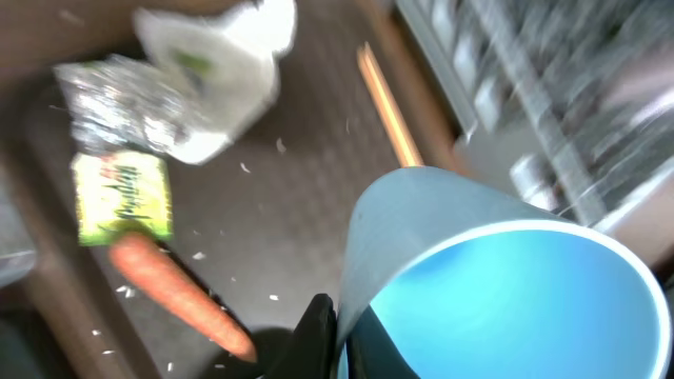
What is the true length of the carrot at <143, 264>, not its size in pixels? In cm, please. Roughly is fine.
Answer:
13 cm
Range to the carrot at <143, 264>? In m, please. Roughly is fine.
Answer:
0.23 m
